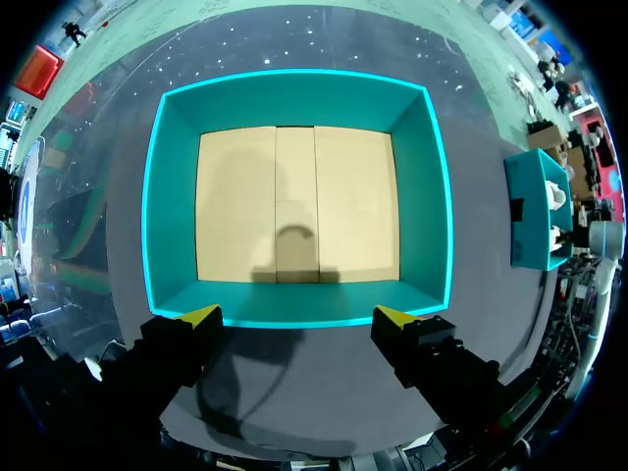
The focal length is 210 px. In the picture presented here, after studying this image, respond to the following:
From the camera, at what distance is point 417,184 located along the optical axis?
0.27 m

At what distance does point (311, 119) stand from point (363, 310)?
297 mm

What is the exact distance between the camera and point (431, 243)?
24.3cm

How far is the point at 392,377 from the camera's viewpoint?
349mm

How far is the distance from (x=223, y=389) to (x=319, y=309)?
33.9 centimetres

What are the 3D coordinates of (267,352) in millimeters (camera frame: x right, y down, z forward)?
(-74, 220, 339)

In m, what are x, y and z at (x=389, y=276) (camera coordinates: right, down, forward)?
(0.144, 0.072, 0.340)

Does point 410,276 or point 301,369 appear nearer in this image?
point 410,276

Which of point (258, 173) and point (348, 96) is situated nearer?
point (348, 96)

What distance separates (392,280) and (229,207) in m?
0.30

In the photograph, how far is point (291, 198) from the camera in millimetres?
331

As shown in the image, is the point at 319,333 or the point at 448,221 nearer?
the point at 448,221

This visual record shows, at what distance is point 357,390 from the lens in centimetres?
34.7

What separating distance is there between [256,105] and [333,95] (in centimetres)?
11.4

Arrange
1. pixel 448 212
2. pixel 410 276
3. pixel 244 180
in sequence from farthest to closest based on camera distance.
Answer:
pixel 244 180 > pixel 410 276 > pixel 448 212

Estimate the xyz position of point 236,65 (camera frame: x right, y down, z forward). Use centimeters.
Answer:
(-15.3, -37.2, 32.3)

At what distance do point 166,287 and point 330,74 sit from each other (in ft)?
1.14

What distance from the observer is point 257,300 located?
25.5cm

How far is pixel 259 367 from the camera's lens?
0.34 meters

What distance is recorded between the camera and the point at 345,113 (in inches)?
11.32

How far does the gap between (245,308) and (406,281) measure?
254 mm

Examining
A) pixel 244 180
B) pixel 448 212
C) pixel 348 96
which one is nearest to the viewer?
pixel 448 212

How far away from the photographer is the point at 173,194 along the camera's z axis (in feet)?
0.83
